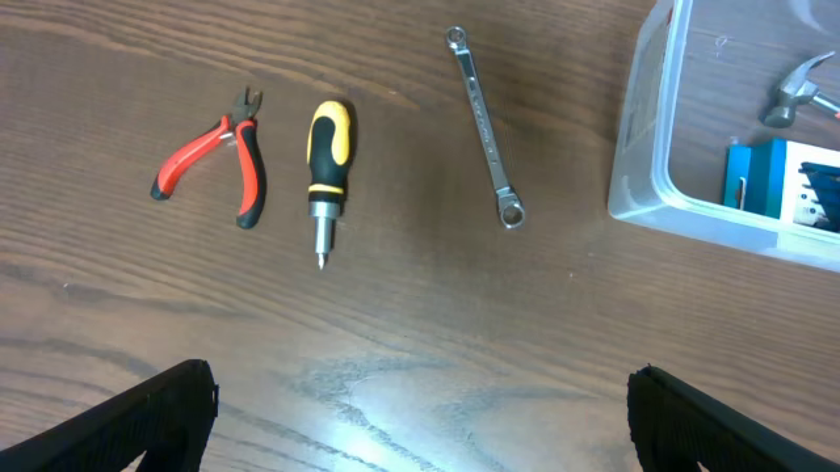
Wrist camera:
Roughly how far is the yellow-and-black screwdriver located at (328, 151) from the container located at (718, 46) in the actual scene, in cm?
31.2
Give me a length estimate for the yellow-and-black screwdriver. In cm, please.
10.8
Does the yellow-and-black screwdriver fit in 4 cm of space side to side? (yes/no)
yes
